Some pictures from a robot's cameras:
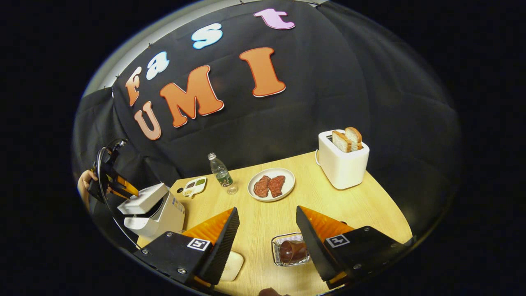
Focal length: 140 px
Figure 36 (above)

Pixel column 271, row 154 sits 72.3 centimetres from the camera.
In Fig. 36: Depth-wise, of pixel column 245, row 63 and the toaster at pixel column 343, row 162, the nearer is the toaster at pixel column 343, row 162.
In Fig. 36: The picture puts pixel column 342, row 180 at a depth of 36.0 centimetres.
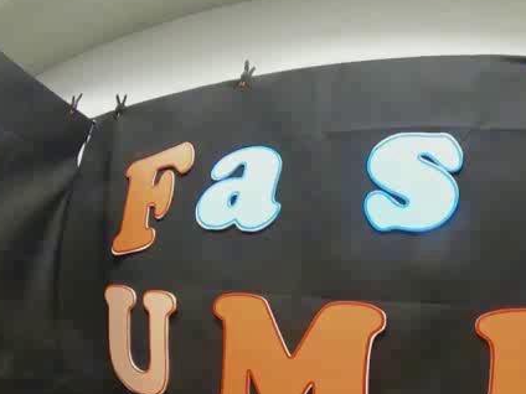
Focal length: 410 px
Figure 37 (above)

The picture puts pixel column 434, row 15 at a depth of 151.3 centimetres.
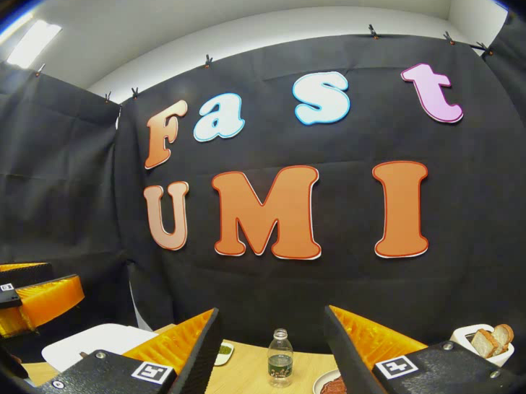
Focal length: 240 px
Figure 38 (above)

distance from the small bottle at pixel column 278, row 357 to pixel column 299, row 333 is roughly 26.1 centimetres
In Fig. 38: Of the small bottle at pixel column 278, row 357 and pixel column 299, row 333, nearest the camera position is the small bottle at pixel column 278, row 357.
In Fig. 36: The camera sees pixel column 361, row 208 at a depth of 28.3 centimetres.
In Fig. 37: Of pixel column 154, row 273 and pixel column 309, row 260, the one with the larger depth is pixel column 154, row 273.
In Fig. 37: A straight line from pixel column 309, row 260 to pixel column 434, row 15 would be 147.3 centimetres long.
